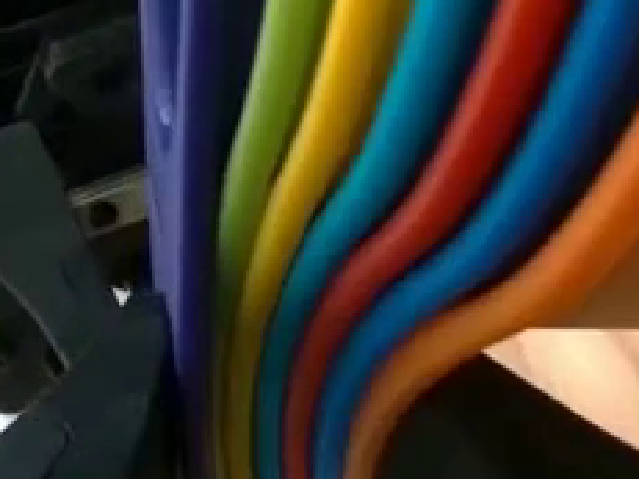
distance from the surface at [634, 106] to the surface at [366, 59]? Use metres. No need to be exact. 0.02 meters
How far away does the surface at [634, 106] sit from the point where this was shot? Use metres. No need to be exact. 0.07 meters
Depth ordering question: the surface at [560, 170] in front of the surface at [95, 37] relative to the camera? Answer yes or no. yes
